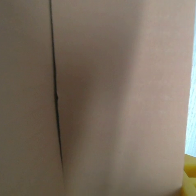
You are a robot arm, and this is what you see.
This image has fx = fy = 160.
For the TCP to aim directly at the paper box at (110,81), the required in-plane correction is 0.1 inches left and 2.2 inches up.
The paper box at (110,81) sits 1.9 inches from the camera.
